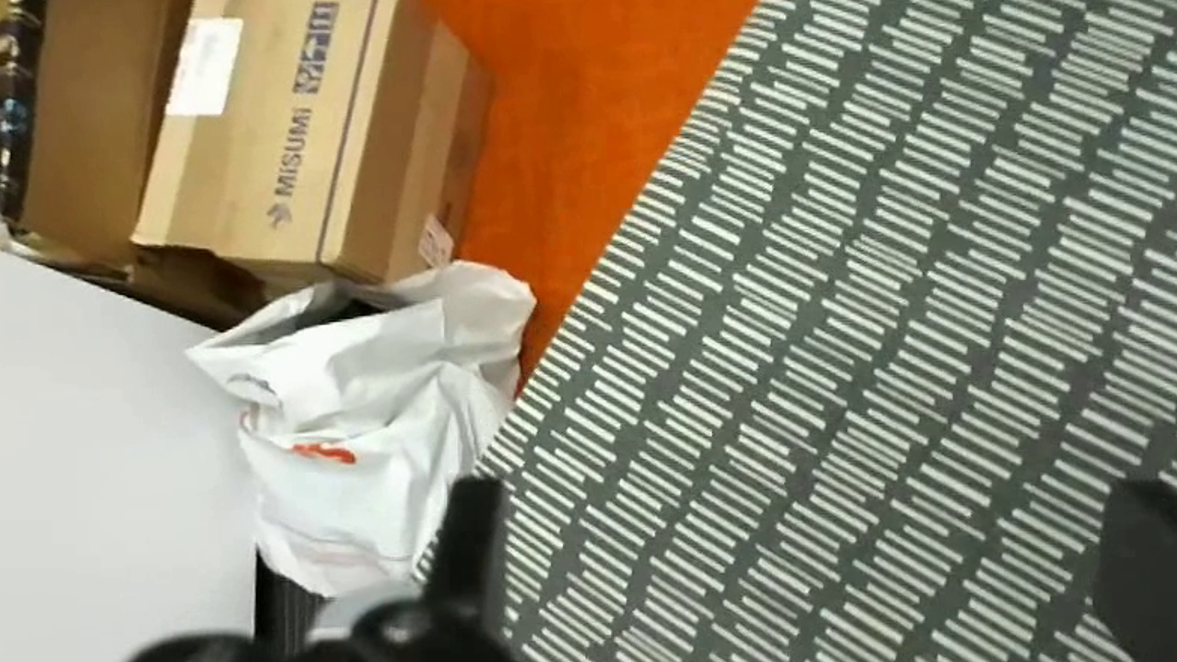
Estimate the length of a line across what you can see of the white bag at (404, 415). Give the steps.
True size: about 25.8 cm
Endpoints: (253, 470), (517, 376)
Size in the image = sqrt((517 - 253)^2 + (470 - 376)^2) = 280 px
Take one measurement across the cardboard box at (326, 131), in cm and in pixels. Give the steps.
True size: about 30.5 cm
Endpoints: (171, 93), (474, 168)
Size in the image = sqrt((474 - 171)^2 + (168 - 93)^2) = 312 px
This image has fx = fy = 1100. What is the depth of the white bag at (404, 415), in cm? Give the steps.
Depth = focal length * true size / size in the image = 1100 * 25.8 / 280 = 101.4 cm
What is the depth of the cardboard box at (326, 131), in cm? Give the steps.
Depth = focal length * true size / size in the image = 1100 * 30.5 / 312 = 107.5 cm
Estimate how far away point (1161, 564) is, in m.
0.142
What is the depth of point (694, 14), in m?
1.116
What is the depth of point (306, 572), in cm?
104.2
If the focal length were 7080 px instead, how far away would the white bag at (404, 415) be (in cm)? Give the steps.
Depth = focal length * true size / size in the image = 7080 * 25.8 / 280 = 652.4 cm
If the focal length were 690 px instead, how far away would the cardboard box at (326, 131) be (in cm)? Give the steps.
Depth = focal length * true size / size in the image = 690 * 30.5 / 312 = 67.5 cm
